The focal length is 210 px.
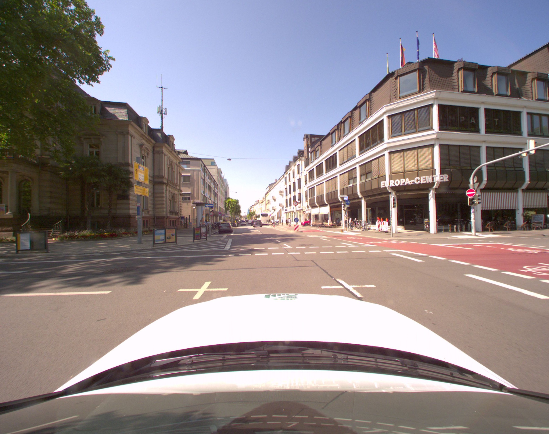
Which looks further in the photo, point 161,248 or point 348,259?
point 161,248

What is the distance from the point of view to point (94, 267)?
669 cm

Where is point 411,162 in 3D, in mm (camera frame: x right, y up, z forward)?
(11382, 4495, 17613)

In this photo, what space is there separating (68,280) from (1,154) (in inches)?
763

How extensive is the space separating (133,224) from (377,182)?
84.7 ft

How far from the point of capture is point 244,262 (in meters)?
7.07

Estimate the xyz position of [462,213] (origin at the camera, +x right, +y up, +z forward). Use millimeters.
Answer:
(21457, 264, 23909)

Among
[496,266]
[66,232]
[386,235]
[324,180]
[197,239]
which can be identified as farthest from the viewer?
[324,180]

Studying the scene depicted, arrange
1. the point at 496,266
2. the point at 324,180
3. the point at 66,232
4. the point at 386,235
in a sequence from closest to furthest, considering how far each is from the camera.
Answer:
the point at 496,266 → the point at 386,235 → the point at 66,232 → the point at 324,180

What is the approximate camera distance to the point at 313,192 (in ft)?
124

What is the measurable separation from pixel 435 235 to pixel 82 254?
22639 mm

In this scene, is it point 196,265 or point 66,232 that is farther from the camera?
point 66,232

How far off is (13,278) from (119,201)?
18.9 m

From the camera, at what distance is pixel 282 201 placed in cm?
6623

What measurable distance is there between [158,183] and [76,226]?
385 inches

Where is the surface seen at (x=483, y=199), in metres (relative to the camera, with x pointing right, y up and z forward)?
(18.00, 1.39, 18.06)

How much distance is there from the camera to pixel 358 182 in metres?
23.2

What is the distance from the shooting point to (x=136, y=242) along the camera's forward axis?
585 inches

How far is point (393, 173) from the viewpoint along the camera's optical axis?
18.4 metres

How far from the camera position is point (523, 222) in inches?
736

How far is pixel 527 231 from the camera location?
17.4m

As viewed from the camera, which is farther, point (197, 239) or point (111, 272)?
point (197, 239)

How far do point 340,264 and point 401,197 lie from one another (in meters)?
18.6
